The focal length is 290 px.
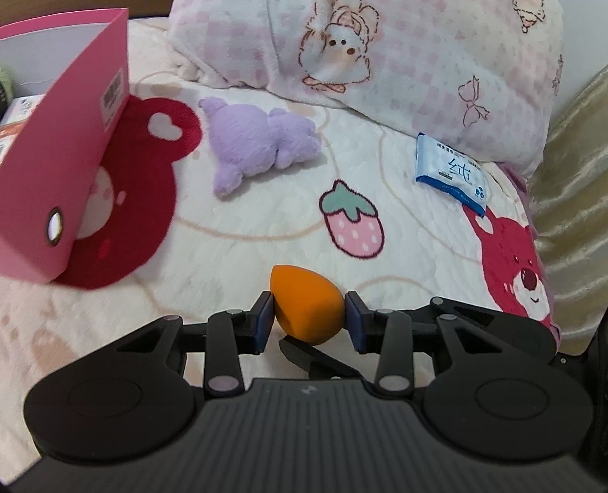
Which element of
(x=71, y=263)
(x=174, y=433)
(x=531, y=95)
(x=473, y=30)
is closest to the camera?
(x=174, y=433)

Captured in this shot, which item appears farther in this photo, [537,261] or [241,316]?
[537,261]

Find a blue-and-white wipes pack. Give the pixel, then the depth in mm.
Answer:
(452,171), 338 mm

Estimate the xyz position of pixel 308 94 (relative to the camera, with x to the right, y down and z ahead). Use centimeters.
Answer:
(0.5, -17.8, 30.8)

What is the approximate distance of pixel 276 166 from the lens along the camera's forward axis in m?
0.26

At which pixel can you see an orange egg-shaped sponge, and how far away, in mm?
[304, 303], 149 mm

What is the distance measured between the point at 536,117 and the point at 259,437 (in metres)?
0.56

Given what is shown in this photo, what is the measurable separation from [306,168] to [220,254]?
123 mm

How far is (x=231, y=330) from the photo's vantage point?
89 mm

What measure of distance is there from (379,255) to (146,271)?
0.653ft

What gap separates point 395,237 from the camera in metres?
0.28

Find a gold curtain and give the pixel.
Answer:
(577, 167)

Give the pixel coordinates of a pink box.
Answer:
[62, 147]

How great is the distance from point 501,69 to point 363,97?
0.783 ft

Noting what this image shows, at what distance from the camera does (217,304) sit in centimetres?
19.7

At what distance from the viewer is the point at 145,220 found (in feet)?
0.66

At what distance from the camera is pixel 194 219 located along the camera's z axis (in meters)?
0.22

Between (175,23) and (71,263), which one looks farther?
(175,23)

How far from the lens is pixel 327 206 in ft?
0.88

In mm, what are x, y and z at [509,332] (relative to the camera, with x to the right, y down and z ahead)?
(115, 50, 129)

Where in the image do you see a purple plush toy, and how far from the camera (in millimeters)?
(257, 143), 231 millimeters

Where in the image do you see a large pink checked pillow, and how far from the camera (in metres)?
(382,50), 0.281 metres

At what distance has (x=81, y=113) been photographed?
0.14 meters
